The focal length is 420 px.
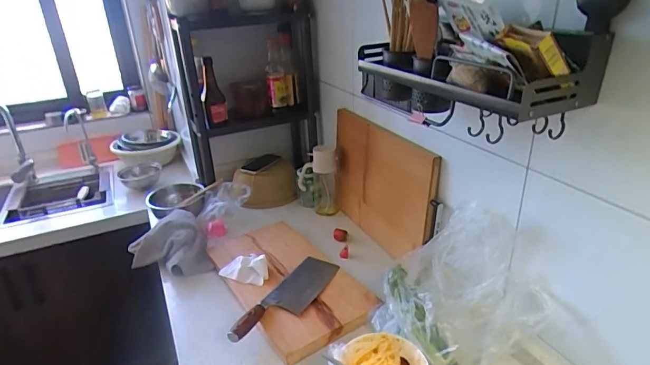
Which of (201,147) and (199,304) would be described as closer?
(199,304)

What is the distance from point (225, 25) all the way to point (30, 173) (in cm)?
101.5

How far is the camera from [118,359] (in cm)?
163.1

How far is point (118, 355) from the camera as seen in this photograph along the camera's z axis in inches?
63.93

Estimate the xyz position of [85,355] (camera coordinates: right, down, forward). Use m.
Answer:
(-0.893, 0.645, 1.582)

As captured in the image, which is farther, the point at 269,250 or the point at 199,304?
the point at 269,250

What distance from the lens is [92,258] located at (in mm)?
1418

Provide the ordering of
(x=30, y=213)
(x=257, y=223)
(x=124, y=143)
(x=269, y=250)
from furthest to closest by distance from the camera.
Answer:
1. (x=124, y=143)
2. (x=30, y=213)
3. (x=257, y=223)
4. (x=269, y=250)

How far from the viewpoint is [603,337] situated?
697mm

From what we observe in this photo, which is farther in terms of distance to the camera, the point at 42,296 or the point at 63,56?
the point at 63,56

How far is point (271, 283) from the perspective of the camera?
3.310 ft

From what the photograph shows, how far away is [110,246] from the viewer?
55.46 inches

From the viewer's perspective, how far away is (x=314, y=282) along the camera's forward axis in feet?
3.219

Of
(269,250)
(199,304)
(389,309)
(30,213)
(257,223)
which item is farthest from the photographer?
(30,213)

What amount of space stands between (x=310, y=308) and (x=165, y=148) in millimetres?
1103

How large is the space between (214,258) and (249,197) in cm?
33.7

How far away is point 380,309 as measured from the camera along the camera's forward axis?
888 millimetres

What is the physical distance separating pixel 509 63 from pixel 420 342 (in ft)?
1.712

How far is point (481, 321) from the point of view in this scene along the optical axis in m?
0.745

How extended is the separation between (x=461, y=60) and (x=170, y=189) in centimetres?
106.7

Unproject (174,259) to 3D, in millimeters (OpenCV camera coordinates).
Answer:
(-380, 196, 1076)

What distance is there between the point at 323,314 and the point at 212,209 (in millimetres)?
527

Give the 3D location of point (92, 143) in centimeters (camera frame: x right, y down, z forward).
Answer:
(-93.2, -15.8, 170.3)
